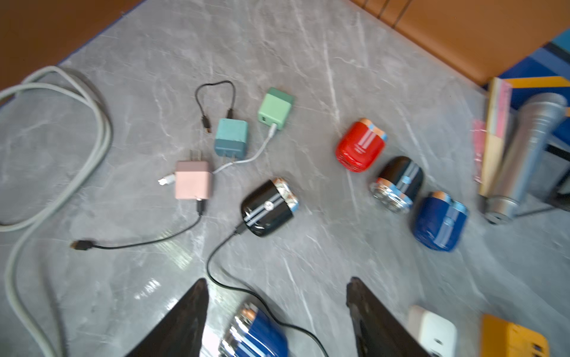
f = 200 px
The lateral offset of the teal charger at 231,139 from the gripper fingertips is 6.6 centimeters left.
Aiming the tool tip at the blue shaver at 256,335 without moving forward requires 2.4 centimeters left and 14.5 centimeters down.
The gripper's remaining advance to be level with the teal charger at 231,139 is 19.7 centimeters.
Relative to where the gripper currently aims, the mint-green charger at 275,108 lies 0.7 centimeters left and 3.9 centimeters up.
The left/right gap between the gripper fingers and the pink charger at 194,181 measures 10.7 centimeters left.
The distance from the fingertips to the black electric shaver at 267,206 is 15.0 centimeters.
